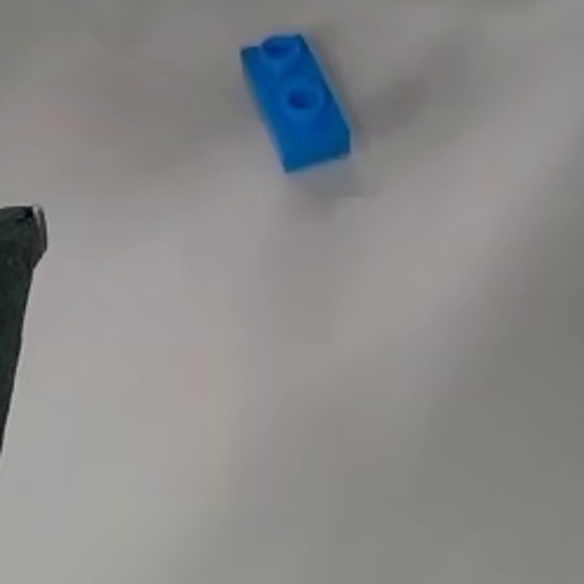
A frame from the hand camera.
Prompt: To pick up the blue block @ column 299, row 111, how wide is it across? Answer in millimeters. Number only.
Response: 16

